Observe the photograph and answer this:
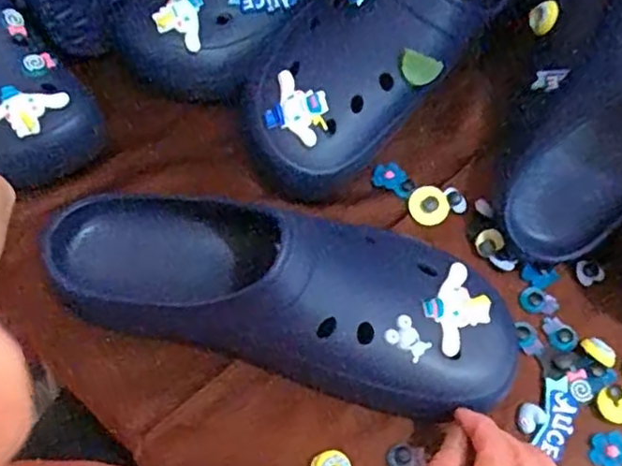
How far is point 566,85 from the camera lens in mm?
474

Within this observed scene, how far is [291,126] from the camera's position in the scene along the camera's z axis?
463 millimetres

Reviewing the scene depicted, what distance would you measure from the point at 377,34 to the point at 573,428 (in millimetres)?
295

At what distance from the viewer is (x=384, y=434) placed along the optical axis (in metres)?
0.417

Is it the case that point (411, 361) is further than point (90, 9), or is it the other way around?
point (90, 9)

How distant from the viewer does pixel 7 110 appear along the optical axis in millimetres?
456

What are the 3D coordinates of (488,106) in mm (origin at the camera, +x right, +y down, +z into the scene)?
(141, -99, 537)

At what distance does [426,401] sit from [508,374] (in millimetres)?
51

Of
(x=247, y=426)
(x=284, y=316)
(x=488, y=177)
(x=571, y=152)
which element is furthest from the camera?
(x=488, y=177)

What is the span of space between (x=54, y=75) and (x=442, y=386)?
1.138ft

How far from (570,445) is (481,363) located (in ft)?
0.303

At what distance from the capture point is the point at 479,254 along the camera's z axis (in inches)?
19.26

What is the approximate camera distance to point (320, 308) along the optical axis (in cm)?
36.4

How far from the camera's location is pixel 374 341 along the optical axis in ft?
1.224

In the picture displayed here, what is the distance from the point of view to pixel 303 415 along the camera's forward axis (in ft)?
1.365

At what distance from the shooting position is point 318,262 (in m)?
0.364

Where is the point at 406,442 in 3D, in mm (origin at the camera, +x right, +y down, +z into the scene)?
(61, 136, 410)

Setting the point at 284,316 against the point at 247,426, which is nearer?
the point at 284,316

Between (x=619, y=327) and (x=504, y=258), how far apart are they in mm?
93

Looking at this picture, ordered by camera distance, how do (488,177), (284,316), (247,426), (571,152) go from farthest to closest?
(488,177), (571,152), (247,426), (284,316)

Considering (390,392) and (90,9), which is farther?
(90,9)

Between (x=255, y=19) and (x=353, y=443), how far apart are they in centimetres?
33.8

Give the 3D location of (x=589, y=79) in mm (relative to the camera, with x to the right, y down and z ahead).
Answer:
(182, -99, 445)
